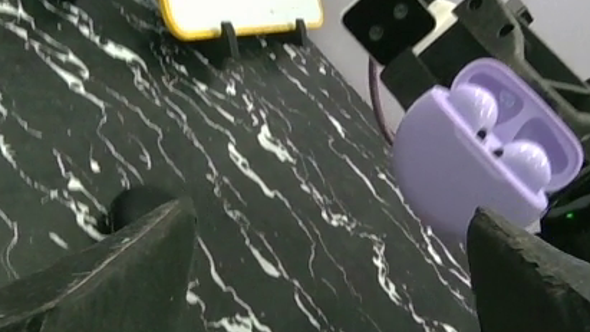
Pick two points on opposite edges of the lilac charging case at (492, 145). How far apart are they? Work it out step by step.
Actual span ≈ 5.2 cm
Opposite edges: (420, 218), (540, 98)
Span in the image = √((540 - 420)² + (218 - 98)²) = 170 px
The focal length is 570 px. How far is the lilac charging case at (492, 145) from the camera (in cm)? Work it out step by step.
Depth = focal length × actual span / span in the image = 570 × 5.2 / 170 = 17.4 cm
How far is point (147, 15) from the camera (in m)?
0.47
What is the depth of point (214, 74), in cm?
48.6
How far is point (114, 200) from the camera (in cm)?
30.1
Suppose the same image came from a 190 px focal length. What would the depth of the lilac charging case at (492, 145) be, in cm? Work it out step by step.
Depth = focal length × actual span / span in the image = 190 × 5.2 / 170 = 5.8 cm
